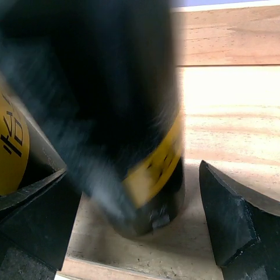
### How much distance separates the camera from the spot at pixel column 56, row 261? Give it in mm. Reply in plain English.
108 mm.

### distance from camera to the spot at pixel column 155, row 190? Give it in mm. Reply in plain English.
It's roughly 103 mm from the lens.

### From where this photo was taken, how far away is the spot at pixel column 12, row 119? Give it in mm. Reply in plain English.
The spot at pixel column 12, row 119 sits about 110 mm away.

